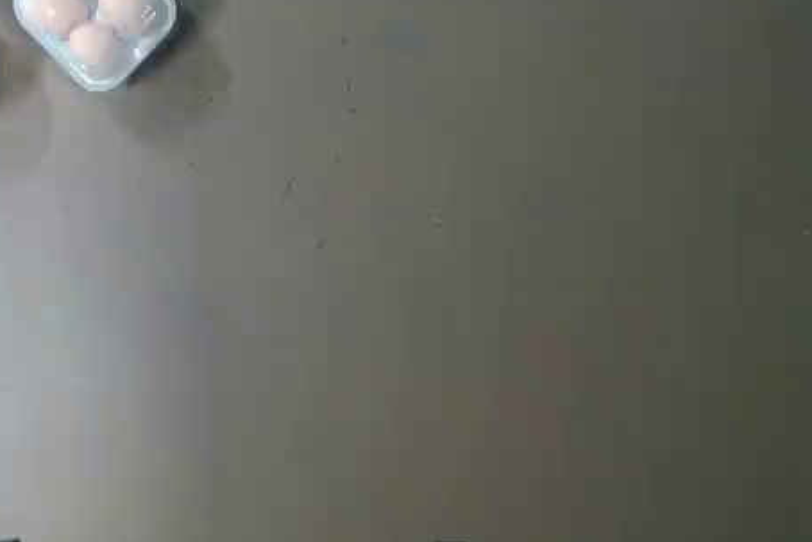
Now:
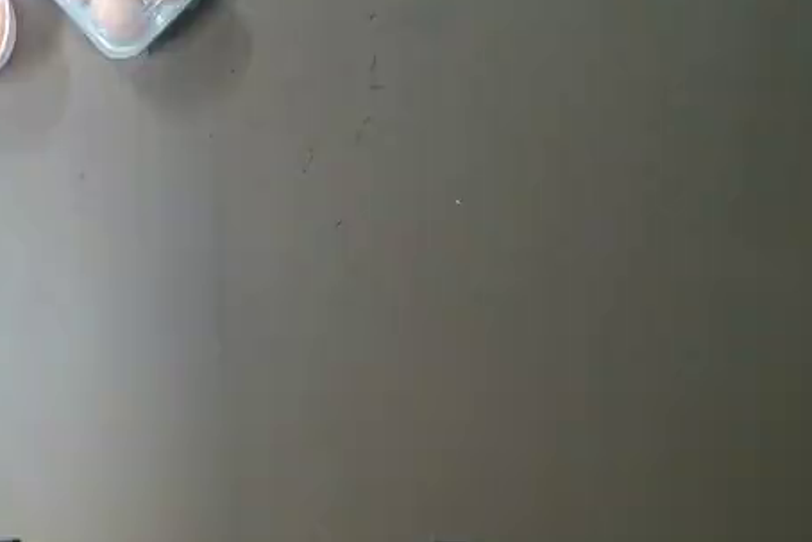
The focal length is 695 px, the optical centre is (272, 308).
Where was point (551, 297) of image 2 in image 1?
[533, 309]
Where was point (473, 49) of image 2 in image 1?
[444, 69]
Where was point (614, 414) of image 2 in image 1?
[601, 422]
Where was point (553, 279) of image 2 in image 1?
[534, 291]
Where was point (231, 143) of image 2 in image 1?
[212, 169]
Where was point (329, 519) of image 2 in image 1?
[323, 537]
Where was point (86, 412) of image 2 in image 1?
[78, 437]
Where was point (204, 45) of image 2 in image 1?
[182, 75]
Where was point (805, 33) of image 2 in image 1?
[767, 42]
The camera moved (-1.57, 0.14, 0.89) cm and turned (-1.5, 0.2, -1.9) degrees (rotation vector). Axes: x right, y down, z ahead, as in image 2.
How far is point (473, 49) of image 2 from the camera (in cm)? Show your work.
Same point in image 1: (444, 69)
Lens distortion: small
With the camera's turn undone = (444, 69) rotated by (1.5, -0.2, 1.9) degrees = (451, 55)
Disparity in x = 451 - 473 = -22 px
Pixels from centre = 451 - 272 = 179 px
Depth = (focal length * move right - pixels from centre * move ahead) / disparity = (695 * (-1.57) - 179 * 0.89) / (-22) = (-1091.15 - 159.31) / (-22) = -1250.46 / (-22) = 56.8 cm
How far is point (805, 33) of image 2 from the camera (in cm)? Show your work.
Same point in image 1: (767, 42)
Lens distortion: small
With the camera's turn undone = (767, 42) rotated by (1.5, -0.2, 1.9) degrees = (777, 38)
Disparity in x = 777 - 805 = -28 px
Pixels from centre = 777 - 272 = 505 px
Depth = (focal length * move right - pixels from centre * move ahead) / disparity = (695 * (-1.57) - 505 * 0.89) / (-28) = (-1091.15 - 449.45) / (-28) = -1540.6 / (-28) = 55.0 cm
